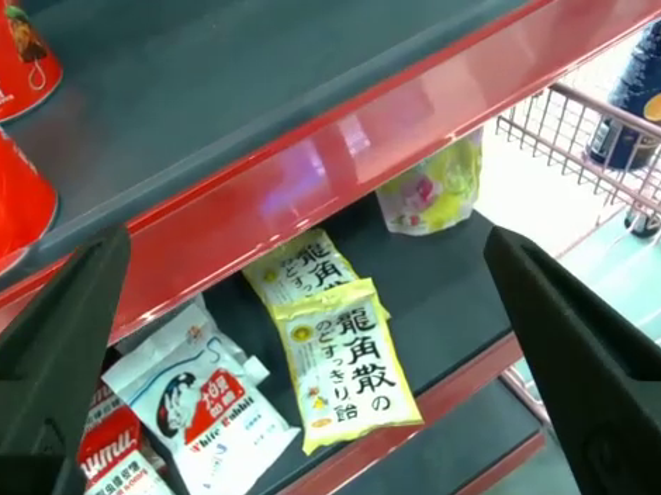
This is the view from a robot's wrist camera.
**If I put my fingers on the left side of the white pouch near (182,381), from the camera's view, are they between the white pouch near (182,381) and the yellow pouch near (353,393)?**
no

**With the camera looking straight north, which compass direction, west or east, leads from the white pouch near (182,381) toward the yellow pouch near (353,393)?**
east

